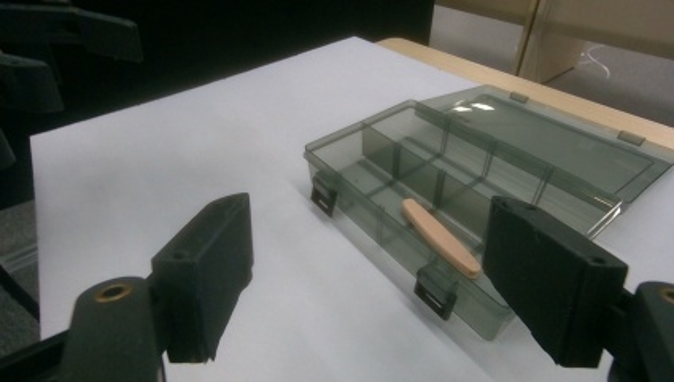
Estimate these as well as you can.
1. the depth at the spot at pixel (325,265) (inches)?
9.9 in
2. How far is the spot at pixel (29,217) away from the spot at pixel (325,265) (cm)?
151.6 cm
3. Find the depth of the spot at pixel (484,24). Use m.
2.535 m
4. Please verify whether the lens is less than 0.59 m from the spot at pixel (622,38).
No
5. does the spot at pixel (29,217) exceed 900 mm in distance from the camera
Yes
